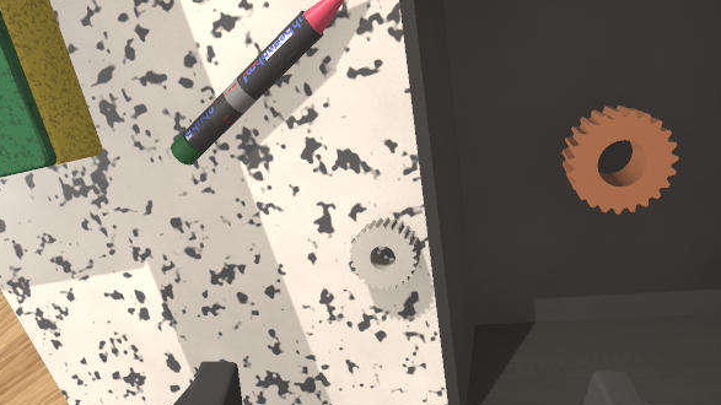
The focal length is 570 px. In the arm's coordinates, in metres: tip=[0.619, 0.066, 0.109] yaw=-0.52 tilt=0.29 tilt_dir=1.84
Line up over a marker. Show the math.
Marker: pixel (258, 76)
Going straight down, the gripper lands at: (455, 240)
Offset right in the image: about -0.078 m
Offset up in the image: about 0.061 m
Image right, in the arm's axes = (cos(yaw), sin(yaw)) = (cos(-0.52), sin(-0.52)) = (0.868, -0.497)
Image up, in the arm's axes = (-sin(yaw), cos(yaw)) = (0.497, 0.868)
Move = offset right * image right + offset up * image up = -0.078 * (0.868, -0.497) + 0.061 * (0.497, 0.868) = (-0.037, 0.092) m
Target = tip + move = (0.619, 0.066) + (-0.037, 0.092) = (0.582, 0.158) m
Distance to move = sqrt((-0.037)^2 + 0.092^2) = 0.099 m
Lined up to begin with (within 0.02 m)? 0.099 >= 0.02, so no
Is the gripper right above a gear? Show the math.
Gear: pixel (375, 263)
Going straight down, the gripper lands at: (455, 240)
Offset right in the image: about -0.032 m
Offset up in the image: about -0.009 m
Image right, in the arm's axes = (cos(yaw), sin(yaw)) = (cos(-0.52), sin(-0.52)) = (0.868, -0.497)
Image up, in the arm's axes = (-sin(yaw), cos(yaw)) = (0.497, 0.868)
Move = offset right * image right + offset up * image up = -0.032 * (0.868, -0.497) + (-0.009) * (0.497, 0.868) = (-0.032, 0.008) m
Target = tip + move = (0.619, 0.066) + (-0.032, 0.008) = (0.587, 0.074) m
Distance to move = sqrt((-0.032)^2 + 0.008^2) = 0.033 m
Lined up (within 0.02 m)? 0.033 >= 0.02, so no
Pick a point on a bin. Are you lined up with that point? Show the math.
Bin: pixel (572, 259)
Going straight down, the gripper lands at: (455, 240)
Offset right in the image: about 0.046 m
Offset up in the image: about -0.002 m
Image right, in the arm's axes = (cos(yaw), sin(yaw)) = (cos(-0.52), sin(-0.52)) = (0.868, -0.497)
Image up, in the arm's axes = (-sin(yaw), cos(yaw)) = (0.497, 0.868)
Move = offset right * image right + offset up * image up = 0.046 * (0.868, -0.497) + (-0.002) * (0.497, 0.868) = (0.039, -0.025) m
Target = tip + move = (0.619, 0.066) + (0.039, -0.025) = (0.658, 0.041) m
Distance to move = sqrt(0.039^2 + (-0.025)^2) = 0.046 m
Lined up (within 0.02 m)? 0.046 >= 0.02, so no
